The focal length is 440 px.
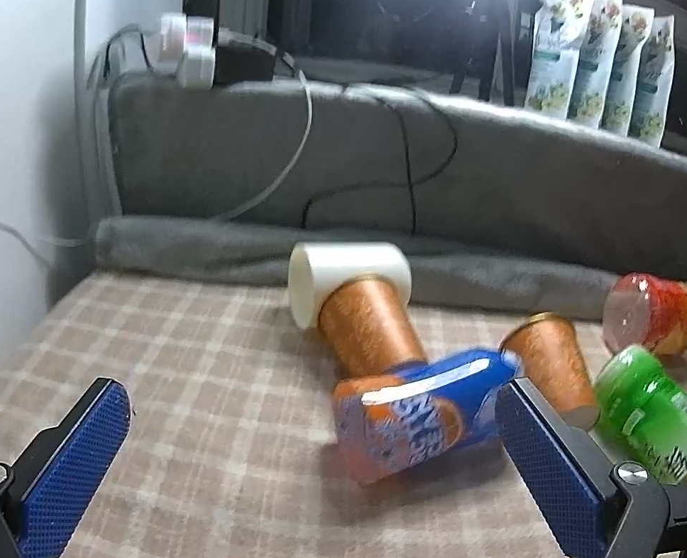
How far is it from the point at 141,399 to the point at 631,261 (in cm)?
55.8

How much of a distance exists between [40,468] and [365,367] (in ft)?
0.826

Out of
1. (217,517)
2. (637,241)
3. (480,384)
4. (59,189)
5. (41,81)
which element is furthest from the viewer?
(637,241)

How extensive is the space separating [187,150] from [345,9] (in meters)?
0.869

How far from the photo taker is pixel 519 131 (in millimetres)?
413

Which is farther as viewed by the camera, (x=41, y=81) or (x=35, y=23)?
(x=41, y=81)

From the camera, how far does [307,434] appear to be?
28.7 cm

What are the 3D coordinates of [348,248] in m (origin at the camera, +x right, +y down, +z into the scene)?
(0.005, -0.027, 0.383)

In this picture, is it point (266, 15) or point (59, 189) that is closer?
point (59, 189)

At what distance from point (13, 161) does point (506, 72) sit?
568mm

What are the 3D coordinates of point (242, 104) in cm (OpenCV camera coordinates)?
(-10.2, -17.9, 41.4)

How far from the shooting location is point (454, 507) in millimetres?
242

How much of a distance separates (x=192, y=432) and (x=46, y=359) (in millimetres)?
155

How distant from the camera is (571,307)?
0.440m

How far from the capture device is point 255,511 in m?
0.226

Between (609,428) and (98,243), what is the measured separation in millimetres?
518

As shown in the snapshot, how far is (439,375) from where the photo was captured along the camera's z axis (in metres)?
0.264

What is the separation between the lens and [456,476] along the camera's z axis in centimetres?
26.6

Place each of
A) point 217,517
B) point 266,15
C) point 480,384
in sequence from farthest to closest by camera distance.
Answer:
point 266,15, point 480,384, point 217,517

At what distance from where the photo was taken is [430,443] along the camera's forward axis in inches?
9.61

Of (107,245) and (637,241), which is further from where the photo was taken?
(637,241)

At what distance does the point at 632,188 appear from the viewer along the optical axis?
1.406 feet

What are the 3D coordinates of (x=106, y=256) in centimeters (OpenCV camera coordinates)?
(-25.6, -2.2, 42.3)
